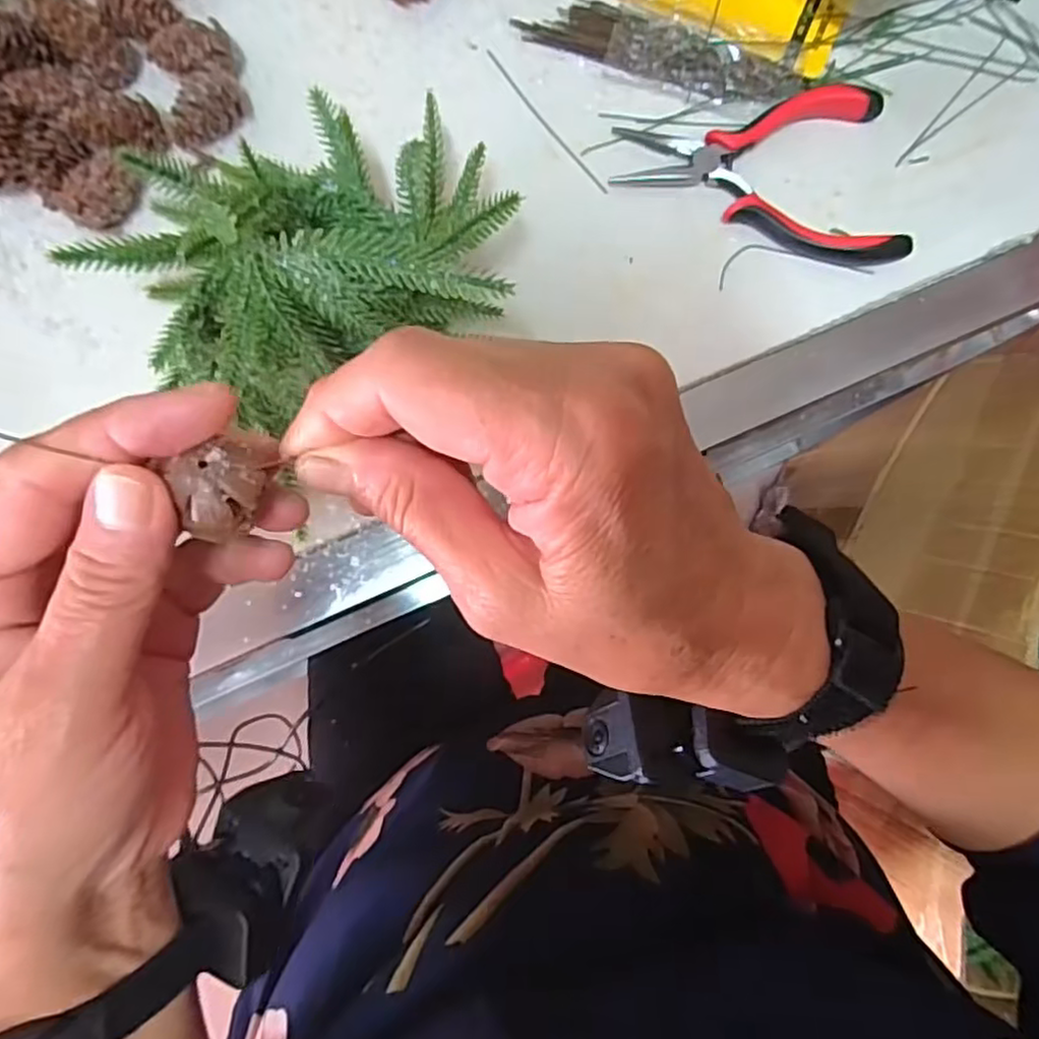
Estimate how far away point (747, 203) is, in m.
0.311
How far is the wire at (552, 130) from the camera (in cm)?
31.7
